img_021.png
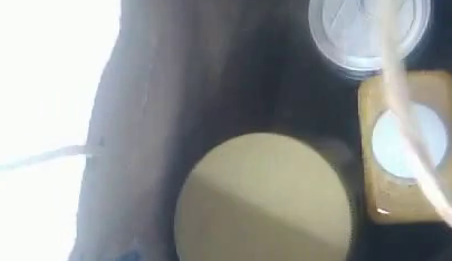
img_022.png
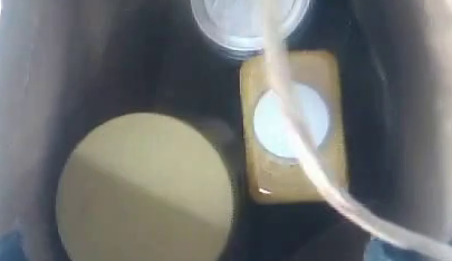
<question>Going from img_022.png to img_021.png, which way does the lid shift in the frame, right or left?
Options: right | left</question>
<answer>right</answer>
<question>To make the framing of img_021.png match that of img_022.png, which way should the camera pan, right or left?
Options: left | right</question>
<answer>right</answer>
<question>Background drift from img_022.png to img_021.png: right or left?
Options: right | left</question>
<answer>right</answer>
